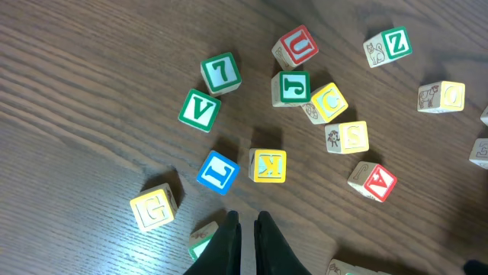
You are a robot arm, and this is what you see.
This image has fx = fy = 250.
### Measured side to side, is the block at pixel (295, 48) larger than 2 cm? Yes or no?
Yes

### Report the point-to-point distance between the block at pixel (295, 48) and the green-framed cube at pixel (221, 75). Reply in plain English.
I'd say 7.5 cm.

